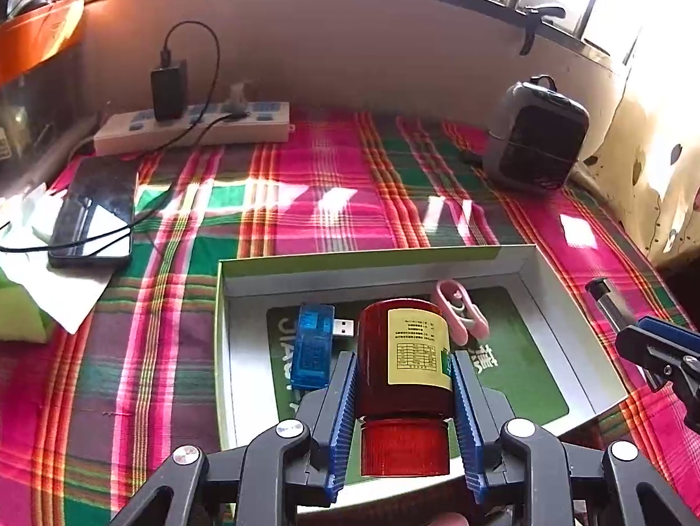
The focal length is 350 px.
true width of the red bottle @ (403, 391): 1 inch
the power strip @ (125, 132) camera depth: 11 inches
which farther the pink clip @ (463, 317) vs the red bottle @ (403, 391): The pink clip
